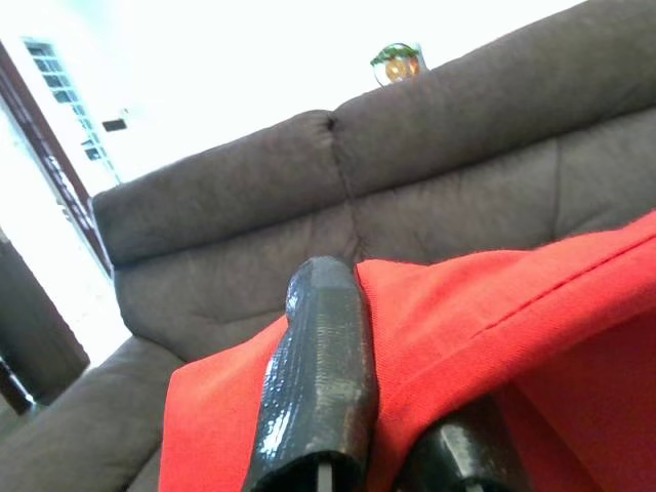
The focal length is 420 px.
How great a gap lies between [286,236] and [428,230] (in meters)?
0.31

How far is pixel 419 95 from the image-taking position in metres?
0.82

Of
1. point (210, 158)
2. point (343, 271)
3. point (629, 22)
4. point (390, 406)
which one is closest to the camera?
point (390, 406)

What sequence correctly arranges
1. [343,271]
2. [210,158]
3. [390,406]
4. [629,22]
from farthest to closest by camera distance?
[210,158], [629,22], [343,271], [390,406]

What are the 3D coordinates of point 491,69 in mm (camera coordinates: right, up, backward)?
(297, 326, -772)

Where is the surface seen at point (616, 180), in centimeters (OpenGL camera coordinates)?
(50.5, 11.3, -73.5)

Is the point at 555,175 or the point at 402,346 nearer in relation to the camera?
the point at 402,346

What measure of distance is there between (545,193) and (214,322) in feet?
2.45

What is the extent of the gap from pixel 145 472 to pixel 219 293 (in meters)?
0.37

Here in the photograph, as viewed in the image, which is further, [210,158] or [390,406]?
[210,158]

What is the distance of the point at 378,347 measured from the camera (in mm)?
64

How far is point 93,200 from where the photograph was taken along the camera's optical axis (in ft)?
3.49

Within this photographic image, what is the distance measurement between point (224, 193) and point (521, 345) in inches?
35.84

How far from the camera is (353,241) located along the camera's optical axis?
906mm

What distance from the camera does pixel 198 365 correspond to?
0.12 m

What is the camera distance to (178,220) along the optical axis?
3.135 feet

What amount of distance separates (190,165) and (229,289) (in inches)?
11.65

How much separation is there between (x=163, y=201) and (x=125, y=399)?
43.2 cm

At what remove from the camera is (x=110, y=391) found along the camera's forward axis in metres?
0.87

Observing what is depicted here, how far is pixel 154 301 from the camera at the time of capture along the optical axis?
99.4 centimetres

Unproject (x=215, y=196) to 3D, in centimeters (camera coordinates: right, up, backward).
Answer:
(-25.6, 10.7, -92.5)

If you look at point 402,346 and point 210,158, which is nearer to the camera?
point 402,346

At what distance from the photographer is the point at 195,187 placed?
3.062 ft
